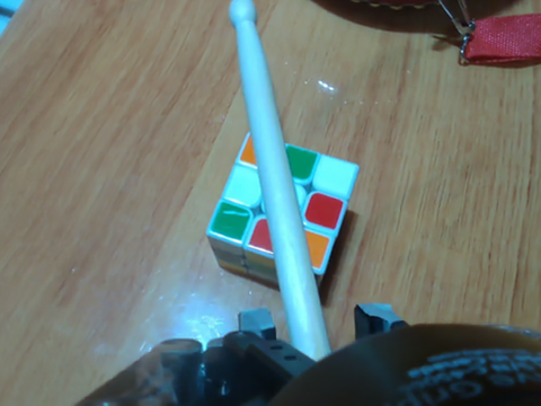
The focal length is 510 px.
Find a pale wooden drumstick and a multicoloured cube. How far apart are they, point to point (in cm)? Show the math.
Pale wooden drumstick: pixel (269, 147), depth ≈ 22.7 cm
Multicoloured cube: pixel (324, 211), depth ≈ 22.6 cm
Offset in the image plane ≈ 3.7 cm
Depth offset = 22.7 − 22.6 = 0.1 cm
Distance = √(offset in the image plane² + depth offset²) = √(3.7² + 0.1²) = 3.7 cm
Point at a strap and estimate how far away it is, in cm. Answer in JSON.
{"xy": [523, 41], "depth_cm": 30.0}
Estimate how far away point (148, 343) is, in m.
0.266
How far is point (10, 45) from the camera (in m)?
0.339
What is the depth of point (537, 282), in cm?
26.4
